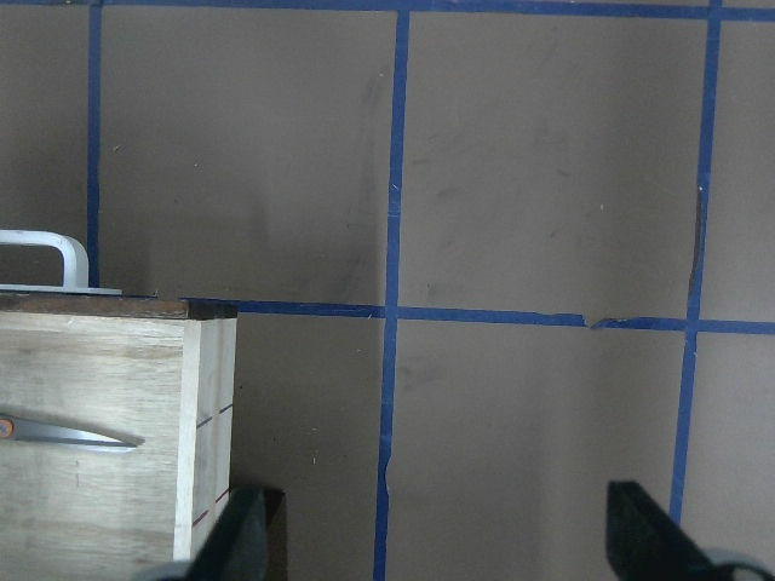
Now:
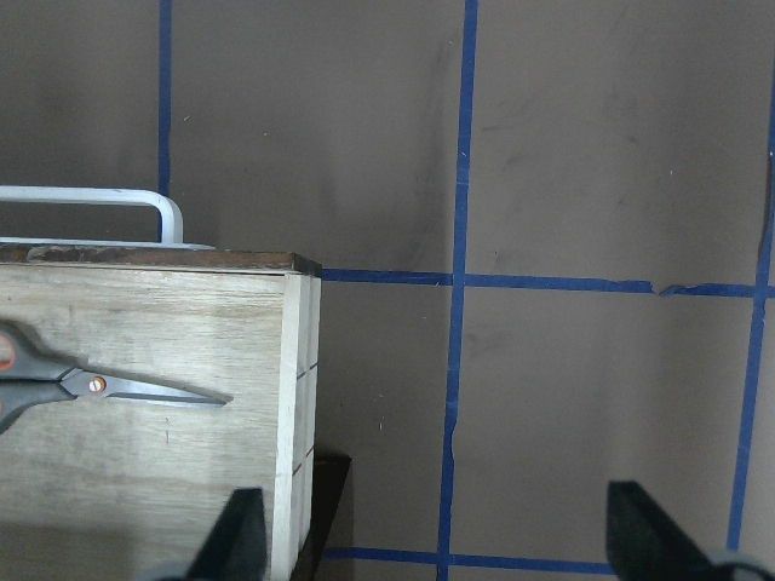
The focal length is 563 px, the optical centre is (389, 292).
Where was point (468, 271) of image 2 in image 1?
[400, 304]
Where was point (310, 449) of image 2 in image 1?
[223, 494]
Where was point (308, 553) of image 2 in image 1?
out of view
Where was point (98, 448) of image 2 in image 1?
[7, 492]
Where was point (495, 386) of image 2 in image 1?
[429, 419]
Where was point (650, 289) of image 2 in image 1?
[582, 323]
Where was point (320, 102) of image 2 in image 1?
[251, 133]
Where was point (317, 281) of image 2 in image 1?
[231, 321]
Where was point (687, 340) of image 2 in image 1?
[619, 373]
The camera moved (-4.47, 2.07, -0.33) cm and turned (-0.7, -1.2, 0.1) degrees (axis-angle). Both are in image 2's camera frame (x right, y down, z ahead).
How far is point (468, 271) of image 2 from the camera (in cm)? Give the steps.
Same point in image 1: (400, 304)
Lens distortion: small
With the camera's turn undone = (400, 304) rotated by (0.7, 1.2, -0.1) degrees = (412, 297)
Shift in x = 412 - 468 = -56 px
Pixels from centre = 412 - 389 = 23 px
Depth = (focal length * move right - pixels from centre * move ahead) / shift = (563 * (-4.47) - 23 * (-0.33)) / (-56) = (-2516.61 - (-7.59)) / (-56) = -2509.02 / (-56) = 44.8 cm
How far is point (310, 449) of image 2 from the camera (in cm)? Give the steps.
Same point in image 1: (223, 494)
Lens distortion: small
With the camera's turn undone = (223, 494) rotated by (0.7, 1.2, -0.1) degrees = (237, 485)
Shift in x = 237 - 310 = -73 px
Pixels from centre = 237 - 389 = -152 px
Depth = (focal length * move right - pixels from centre * move ahead) / shift = (563 * (-4.47) - (-152) * (-0.33)) / (-73) = (-2516.61 - 50.16) / (-73) = -2566.77 / (-73) = 35.2 cm
